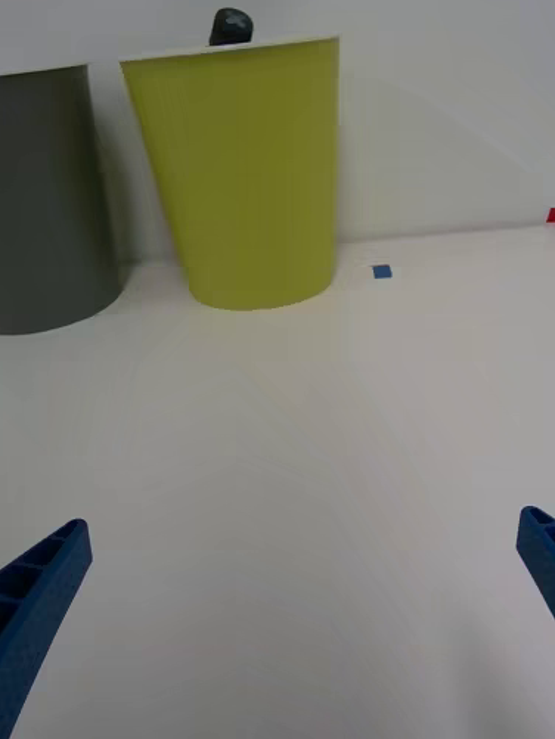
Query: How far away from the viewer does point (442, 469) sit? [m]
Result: 0.340 m
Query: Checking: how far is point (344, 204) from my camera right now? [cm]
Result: 69.7 cm
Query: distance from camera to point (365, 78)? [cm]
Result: 61.7 cm
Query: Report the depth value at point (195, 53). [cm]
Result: 43.6 cm
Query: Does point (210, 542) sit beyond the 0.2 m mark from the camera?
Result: yes
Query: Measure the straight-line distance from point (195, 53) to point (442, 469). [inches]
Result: 13.9 in
